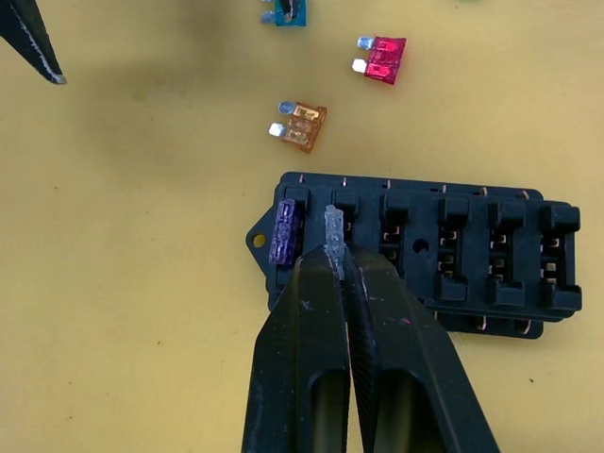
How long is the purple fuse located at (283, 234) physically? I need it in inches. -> That's around 0.9in.
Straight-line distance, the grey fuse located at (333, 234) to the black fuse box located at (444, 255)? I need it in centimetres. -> Around 4.4cm, point to point.
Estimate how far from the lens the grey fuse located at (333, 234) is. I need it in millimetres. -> Somewhere near 103mm.
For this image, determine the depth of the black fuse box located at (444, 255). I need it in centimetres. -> 12.2cm from the camera.
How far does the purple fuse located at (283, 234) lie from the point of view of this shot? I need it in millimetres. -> 121mm or so.
